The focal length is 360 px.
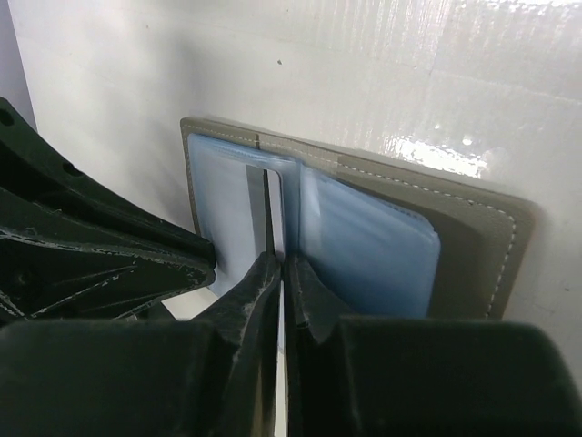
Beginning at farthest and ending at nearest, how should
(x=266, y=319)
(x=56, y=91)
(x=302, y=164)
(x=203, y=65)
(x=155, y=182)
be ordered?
(x=56, y=91) → (x=155, y=182) → (x=203, y=65) → (x=302, y=164) → (x=266, y=319)

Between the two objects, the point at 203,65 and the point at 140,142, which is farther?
the point at 140,142

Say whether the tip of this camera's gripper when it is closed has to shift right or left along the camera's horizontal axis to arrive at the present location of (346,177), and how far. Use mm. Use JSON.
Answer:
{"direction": "right", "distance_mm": 22}

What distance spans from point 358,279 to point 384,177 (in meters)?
0.035

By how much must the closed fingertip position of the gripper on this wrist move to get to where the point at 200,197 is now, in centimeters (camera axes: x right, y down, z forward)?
(-4.2, -2.8, 3.3)

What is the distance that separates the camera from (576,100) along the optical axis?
0.074m

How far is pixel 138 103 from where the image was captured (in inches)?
9.00

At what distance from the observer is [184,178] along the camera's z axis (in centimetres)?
21.0

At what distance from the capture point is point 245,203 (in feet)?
0.506

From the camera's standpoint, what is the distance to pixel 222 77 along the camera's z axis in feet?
0.521

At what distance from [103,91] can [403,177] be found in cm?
25.2

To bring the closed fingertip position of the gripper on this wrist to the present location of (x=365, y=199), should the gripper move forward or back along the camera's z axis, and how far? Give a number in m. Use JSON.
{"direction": "back", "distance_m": 0.035}

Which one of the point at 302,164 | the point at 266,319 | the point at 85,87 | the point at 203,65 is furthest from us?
the point at 85,87

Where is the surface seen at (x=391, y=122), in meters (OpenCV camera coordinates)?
(0.031, -0.028, 0.106)

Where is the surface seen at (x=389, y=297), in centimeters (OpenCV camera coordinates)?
(3.2, 2.6, 11.2)

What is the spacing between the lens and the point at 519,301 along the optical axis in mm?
93

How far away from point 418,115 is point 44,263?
15.8 cm

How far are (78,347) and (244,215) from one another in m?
0.125

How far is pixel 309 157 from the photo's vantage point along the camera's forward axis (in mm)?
134

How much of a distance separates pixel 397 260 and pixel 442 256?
13 millimetres

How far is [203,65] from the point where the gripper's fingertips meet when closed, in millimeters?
99

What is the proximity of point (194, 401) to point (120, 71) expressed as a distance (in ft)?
0.845

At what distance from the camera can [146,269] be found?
16.5cm

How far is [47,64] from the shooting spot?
36.5 centimetres

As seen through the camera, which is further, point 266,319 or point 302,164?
point 302,164

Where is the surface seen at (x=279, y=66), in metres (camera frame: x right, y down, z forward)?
(-0.003, -0.055, 0.133)
